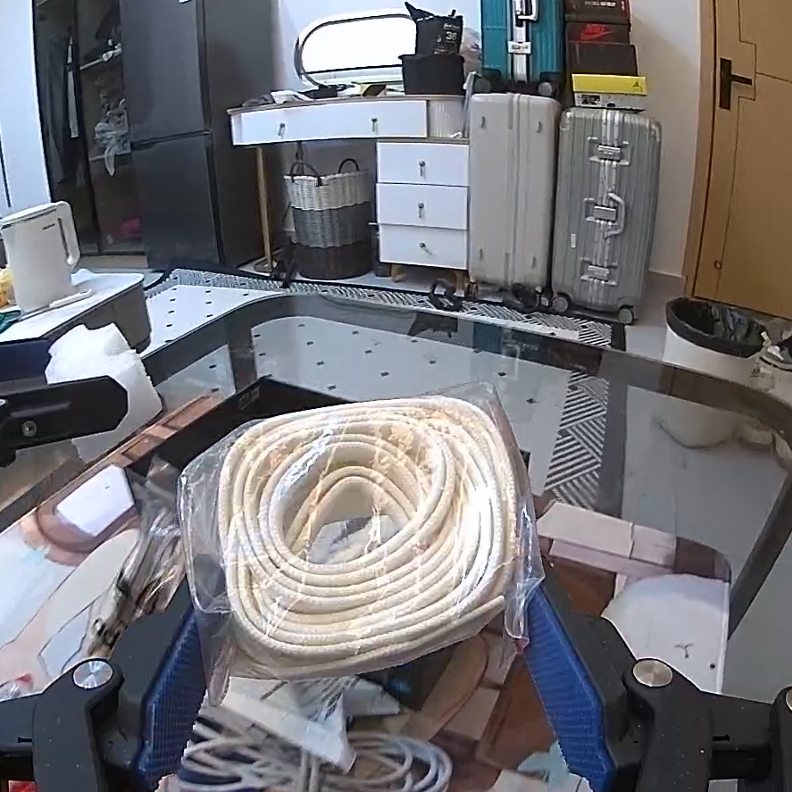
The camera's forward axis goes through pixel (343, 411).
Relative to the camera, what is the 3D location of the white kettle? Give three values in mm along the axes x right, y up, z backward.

[-718, 417, -975]

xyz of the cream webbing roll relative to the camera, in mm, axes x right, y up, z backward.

[13, -8, -126]

